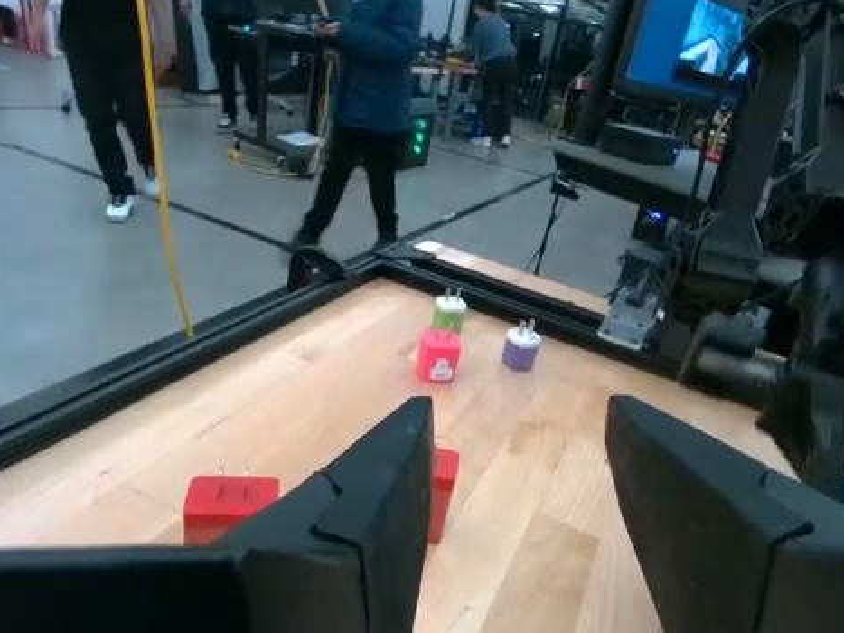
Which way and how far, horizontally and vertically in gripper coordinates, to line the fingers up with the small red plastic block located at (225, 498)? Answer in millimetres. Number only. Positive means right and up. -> [-134, -137]
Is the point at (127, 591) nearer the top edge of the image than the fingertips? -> no
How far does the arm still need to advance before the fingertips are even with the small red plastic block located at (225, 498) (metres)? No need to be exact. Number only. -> 0.15
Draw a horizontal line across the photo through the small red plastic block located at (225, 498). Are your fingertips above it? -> yes
